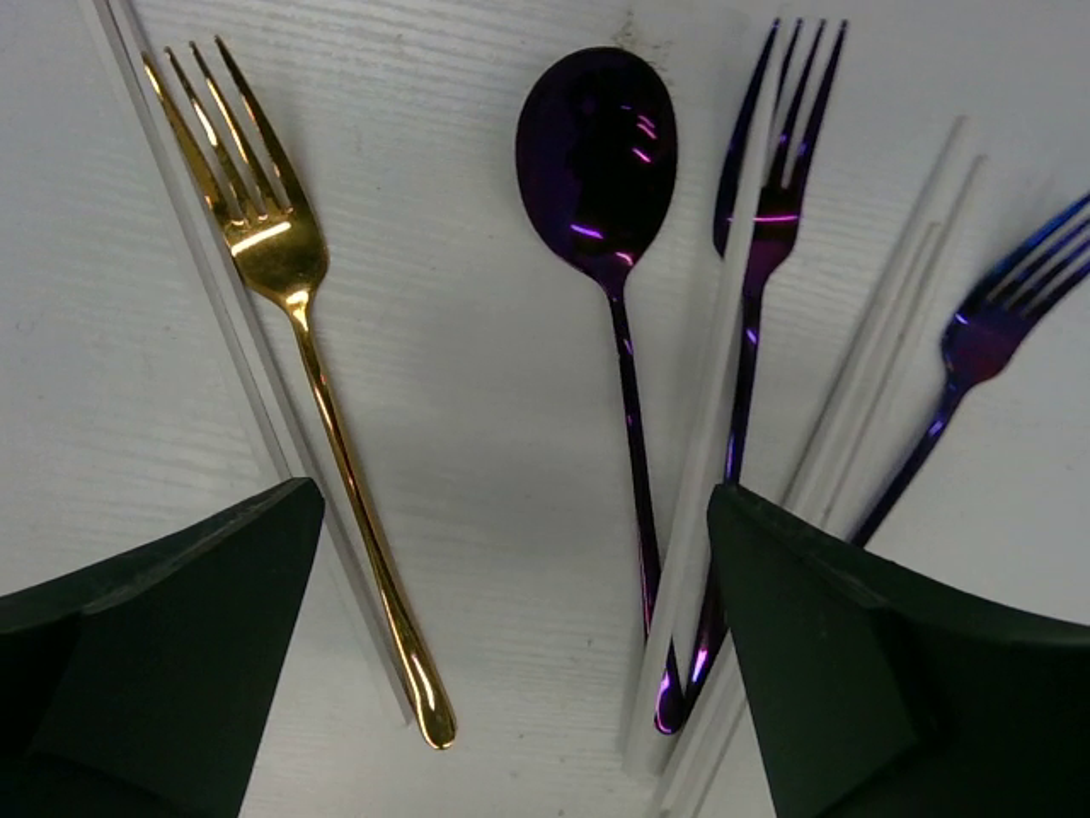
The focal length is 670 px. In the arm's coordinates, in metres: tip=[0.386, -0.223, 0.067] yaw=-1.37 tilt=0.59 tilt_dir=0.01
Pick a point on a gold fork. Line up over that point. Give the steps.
Gold fork: pixel (275, 239)
Spot straight below the gripper: (500, 434)
Gap right in the image ≈ -0.056 m
Gap up in the image ≈ 0.053 m
Image right, in the arm's axes = (cos(yaw), sin(yaw)) = (cos(-1.37), sin(-1.37)) = (0.199, -0.980)
Image up, in the arm's axes = (-sin(yaw), cos(yaw)) = (0.980, 0.199)
Move = gap right · image right + gap up · image up = -0.056 · (0.199, -0.980) + 0.053 · (0.980, 0.199) = (0.041, 0.065) m
Target = tip + move = (0.386, -0.223) + (0.041, 0.065) = (0.427, -0.158) m
Length of the move = √(0.041² + 0.065²) = 0.077 m
Lined up before moving (within 0.02 m)? 0.077 ≥ 0.02, so no
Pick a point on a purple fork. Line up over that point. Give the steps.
Purple fork: pixel (1046, 268)
Spot straight below the gripper: (500, 434)
Gap right in the image ≈ 0.151 m
Gap up in the image ≈ 0.047 m
Image right, in the arm's axes = (cos(yaw), sin(yaw)) = (cos(-1.37), sin(-1.37)) = (0.199, -0.980)
Image up, in the arm's axes = (-sin(yaw), cos(yaw)) = (0.980, 0.199)
Move = gap right · image right + gap up · image up = 0.151 · (0.199, -0.980) + 0.047 · (0.980, 0.199) = (0.076, -0.139) m
Target = tip + move = (0.386, -0.223) + (0.076, -0.139) = (0.462, -0.362) m
Length of the move = √(0.076² + (-0.139)²) = 0.158 m
Lined up before moving (within 0.02 m)? 0.158 ≥ 0.02, so no
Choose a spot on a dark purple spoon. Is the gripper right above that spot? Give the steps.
Dark purple spoon: pixel (596, 145)
Spot straight below the gripper: (500, 434)
Gap right in the image ≈ 0.020 m
Gap up in the image ≈ 0.074 m
Image right, in the arm's axes = (cos(yaw), sin(yaw)) = (cos(-1.37), sin(-1.37)) = (0.199, -0.980)
Image up, in the arm's axes = (-sin(yaw), cos(yaw)) = (0.980, 0.199)
Move = gap right · image right + gap up · image up = 0.020 · (0.199, -0.980) + 0.074 · (0.980, 0.199) = (0.076, -0.005) m
Target = tip + move = (0.386, -0.223) + (0.076, -0.005) = (0.462, -0.228) m
Length of the move = √(0.076² + (-0.005)²) = 0.076 m
Lined up (within 0.02 m)? 0.076 ≥ 0.02, so no
